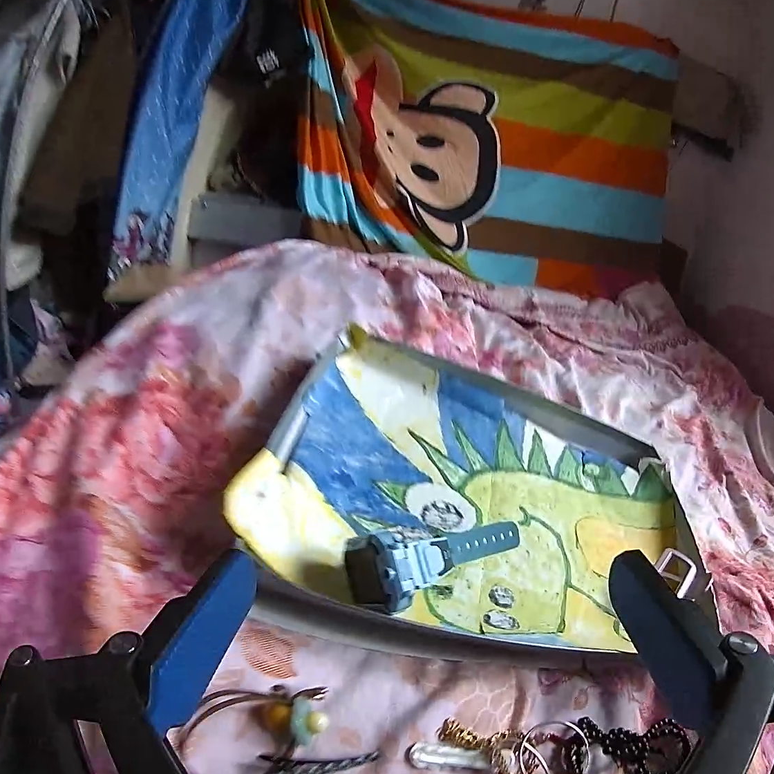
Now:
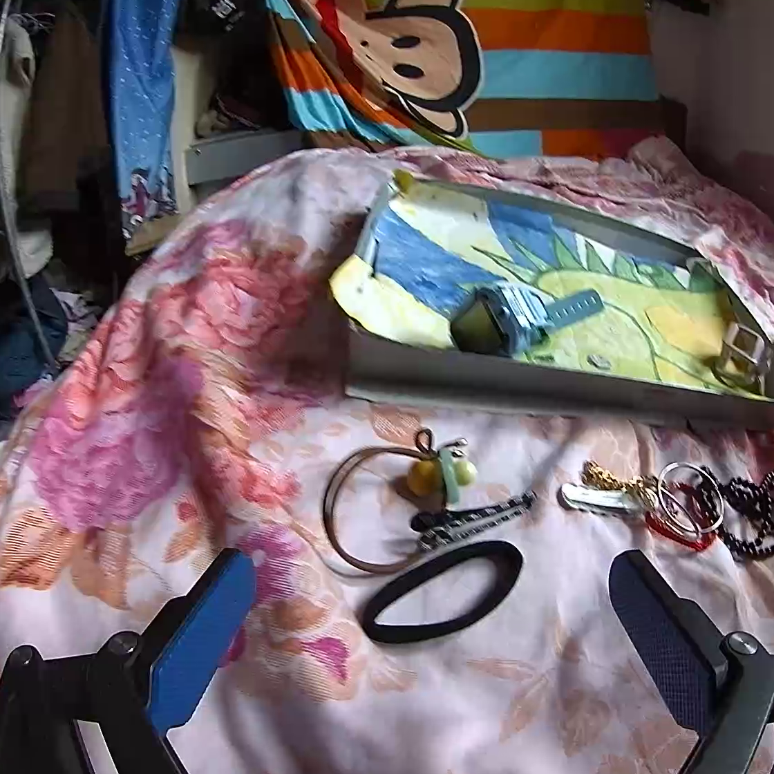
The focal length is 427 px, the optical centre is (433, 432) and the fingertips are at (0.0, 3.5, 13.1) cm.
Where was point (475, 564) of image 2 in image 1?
out of view
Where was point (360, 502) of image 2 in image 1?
[217, 727]
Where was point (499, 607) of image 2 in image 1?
out of view
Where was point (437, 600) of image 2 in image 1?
out of view
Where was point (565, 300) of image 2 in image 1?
[482, 527]
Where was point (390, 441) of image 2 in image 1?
[256, 670]
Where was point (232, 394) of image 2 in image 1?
[124, 573]
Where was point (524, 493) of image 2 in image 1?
[370, 752]
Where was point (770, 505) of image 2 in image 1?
[647, 755]
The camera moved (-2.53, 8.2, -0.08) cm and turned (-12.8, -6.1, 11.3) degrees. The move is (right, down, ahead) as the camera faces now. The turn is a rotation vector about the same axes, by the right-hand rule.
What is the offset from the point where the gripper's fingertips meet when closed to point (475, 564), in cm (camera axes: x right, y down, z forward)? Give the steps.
In image 1: out of view, so can't triangulate
Depth ≈ 16.5 cm
Right of the camera ≈ 1.7 cm
Down from the camera ≈ 5.3 cm
Offset = (right, down, depth) − fingertips = (1.7, 5.3, 16.5) − (0.0, 3.5, 13.1) = (1.7, 1.8, 3.4) cm
Would the fingertips close on that exact spot? no
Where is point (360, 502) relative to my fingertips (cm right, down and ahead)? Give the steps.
In image 1: (217, 727)
Lens distortion: too large to triangulate
Depth ≈ 17.5 cm
Right of the camera = (x − centre x) × depth ÷ focal length = (360 − 433) × 17.5 ÷ 427 = -3.0 cm
Down from the camera = (y − centre y) × depth ÷ focal length = (502 − 432) × 17.5 ÷ 427 = 2.9 cm
Offset = (right, down, depth) − fingertips = (-3.0, 2.9, 17.5) − (0.0, 3.5, 13.1) = (-3.0, -0.6, 4.4) cm
Would the fingertips close on that exact spot? no
